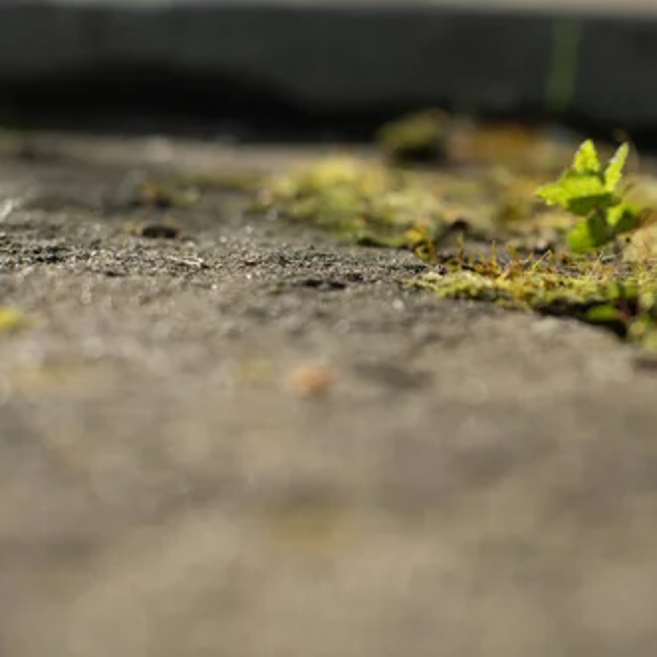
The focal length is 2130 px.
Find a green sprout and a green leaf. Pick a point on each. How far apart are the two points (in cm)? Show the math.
Green sprout: pixel (594, 199), depth ≈ 40.2 cm
Green leaf: pixel (576, 193), depth ≈ 40.2 cm
Difference across the image ≈ 0.4 cm
Depth difference = 40.2 − 40.2 = 0.0 cm
Total distance = √(difference across the image² + depth difference²) = √(0.4² + 0.0²) = 0.4 cm
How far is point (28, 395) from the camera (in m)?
0.34
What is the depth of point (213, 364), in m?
0.35
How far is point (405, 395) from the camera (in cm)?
34.0
